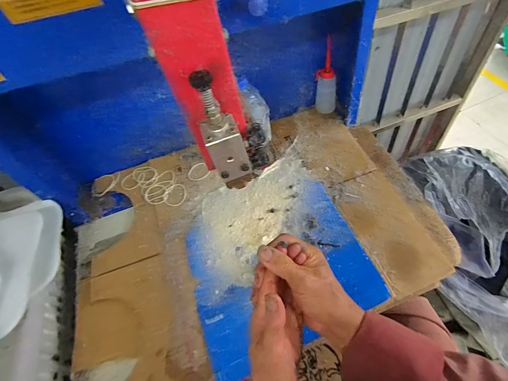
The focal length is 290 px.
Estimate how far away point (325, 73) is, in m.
0.669
